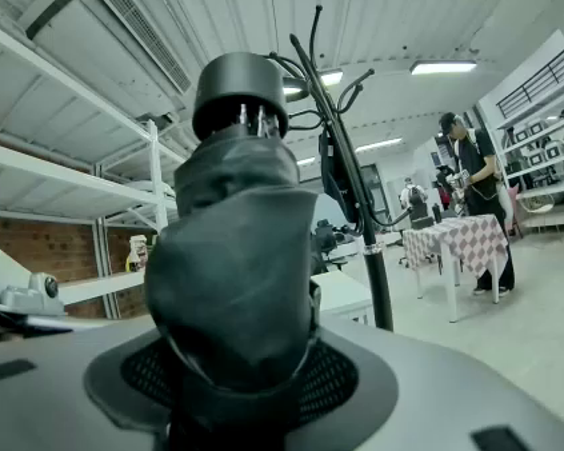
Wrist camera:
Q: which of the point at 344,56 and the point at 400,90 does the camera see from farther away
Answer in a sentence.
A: I think the point at 400,90.
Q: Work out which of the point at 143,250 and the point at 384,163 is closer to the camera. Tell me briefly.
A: Closer: the point at 143,250
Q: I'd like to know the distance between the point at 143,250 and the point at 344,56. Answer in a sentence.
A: It comes to 2.84 m.
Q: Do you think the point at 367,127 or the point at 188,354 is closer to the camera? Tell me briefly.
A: Looks like the point at 188,354.
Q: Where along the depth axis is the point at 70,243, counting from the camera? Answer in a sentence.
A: It's 0.87 m away.
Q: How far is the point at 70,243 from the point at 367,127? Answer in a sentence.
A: It comes to 5.07 m.
